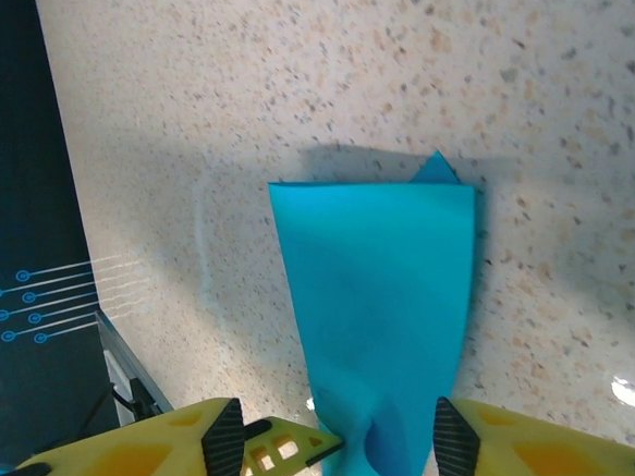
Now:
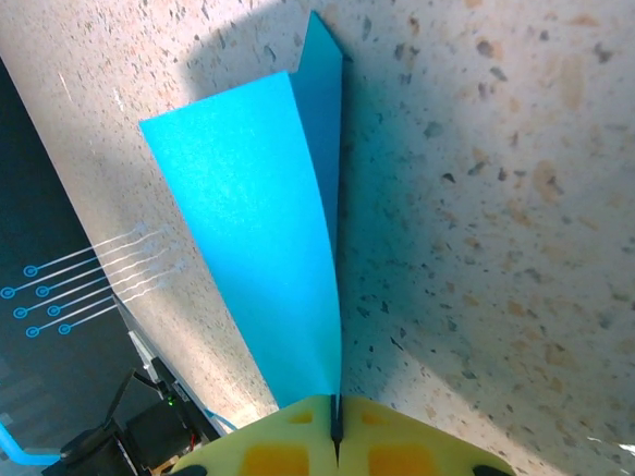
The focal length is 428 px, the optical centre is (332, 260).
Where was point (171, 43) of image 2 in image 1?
[287, 133]
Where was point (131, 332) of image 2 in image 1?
[106, 351]
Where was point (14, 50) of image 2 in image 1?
[80, 82]
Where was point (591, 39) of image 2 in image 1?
[572, 213]
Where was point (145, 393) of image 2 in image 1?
[110, 413]
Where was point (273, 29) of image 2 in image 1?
[385, 153]
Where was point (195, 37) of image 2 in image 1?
[313, 137]
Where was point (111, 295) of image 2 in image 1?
[95, 312]
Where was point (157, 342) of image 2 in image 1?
[144, 362]
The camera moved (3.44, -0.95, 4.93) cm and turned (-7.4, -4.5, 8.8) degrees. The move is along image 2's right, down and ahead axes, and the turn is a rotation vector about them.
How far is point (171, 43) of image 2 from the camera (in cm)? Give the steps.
Match in image 1: (287, 133)
Lens distortion: small
Without the rotation = (287, 133) rotated by (7.4, 4.5, -8.8) degrees = (295, 78)
Disparity in x = 295 - 171 = 124 px
Pixels from centre = 295 - 332 = -37 px
Depth = (focal length * move right - pixels from centre * move ahead) / disparity = (428 * 3.44 - (-37) * 4.93) / 124 = (1472.32 - (-182.41)) / 124 = 1654.73 / 124 = 13.3 cm
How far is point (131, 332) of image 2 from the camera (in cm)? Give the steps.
Match in image 1: (106, 351)
Lens distortion: small
Without the rotation = (106, 351) rotated by (7.4, 4.5, -8.8) degrees = (163, 321)
Disparity in x = 163 - 131 = 32 px
Pixels from centre = 163 - 332 = -169 px
Depth = (focal length * move right - pixels from centre * move ahead) / disparity = (428 * 3.44 - (-169) * 4.93) / 32 = (1472.32 - (-833.17)) / 32 = 2305.49 / 32 = 72.0 cm
